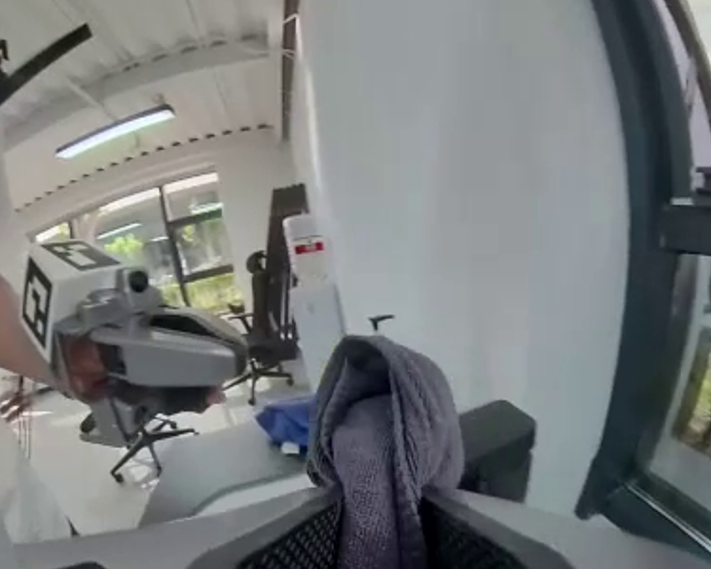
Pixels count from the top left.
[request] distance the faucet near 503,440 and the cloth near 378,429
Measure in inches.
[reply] ~3.7 inches
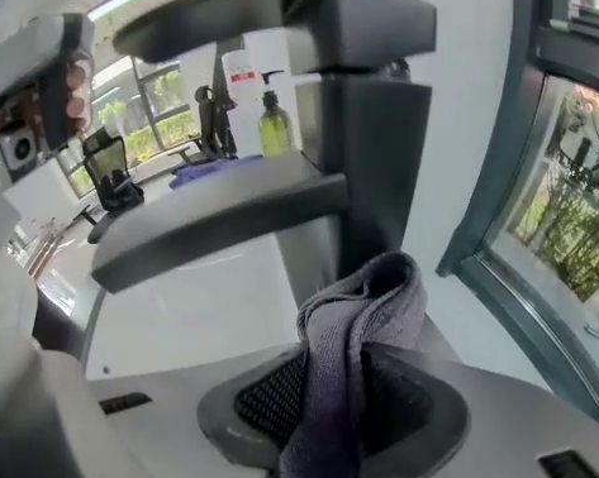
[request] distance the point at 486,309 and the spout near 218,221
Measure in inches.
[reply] ~25.7 inches
